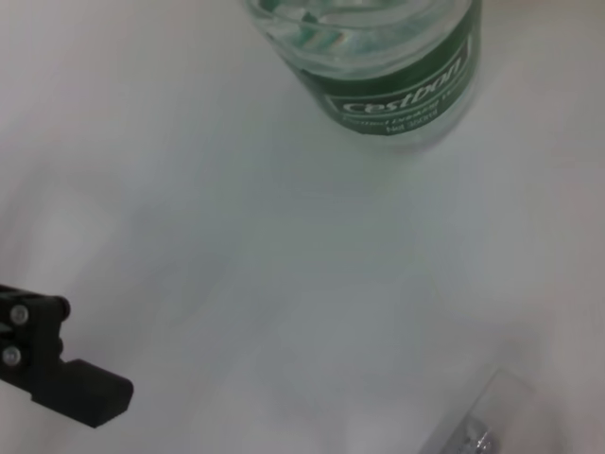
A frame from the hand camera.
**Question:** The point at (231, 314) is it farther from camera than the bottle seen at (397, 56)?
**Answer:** Yes

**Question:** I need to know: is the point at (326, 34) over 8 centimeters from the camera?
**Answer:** Yes

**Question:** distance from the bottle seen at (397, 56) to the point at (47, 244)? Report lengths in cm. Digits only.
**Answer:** 18.7

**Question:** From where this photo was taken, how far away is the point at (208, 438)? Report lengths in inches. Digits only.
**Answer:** 8.9

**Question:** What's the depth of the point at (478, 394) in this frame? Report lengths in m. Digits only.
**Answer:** 0.201

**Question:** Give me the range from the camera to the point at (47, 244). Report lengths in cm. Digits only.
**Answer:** 25.5

